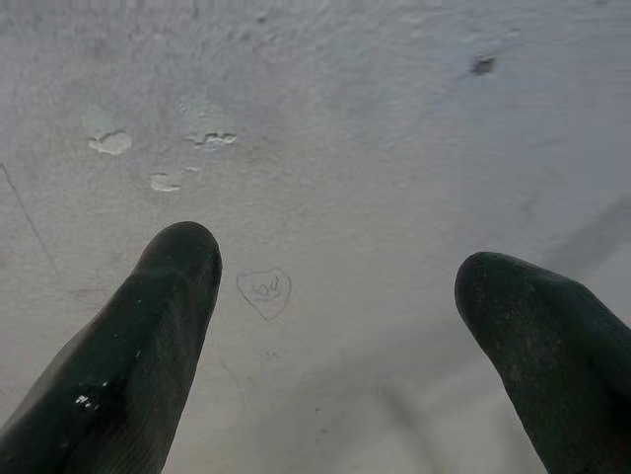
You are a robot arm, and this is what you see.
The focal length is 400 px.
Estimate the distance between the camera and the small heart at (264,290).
8.6 inches
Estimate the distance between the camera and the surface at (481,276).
3.7 inches
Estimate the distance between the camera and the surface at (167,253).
3.3 inches
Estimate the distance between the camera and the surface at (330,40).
5.5 inches
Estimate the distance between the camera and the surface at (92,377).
2.2 inches
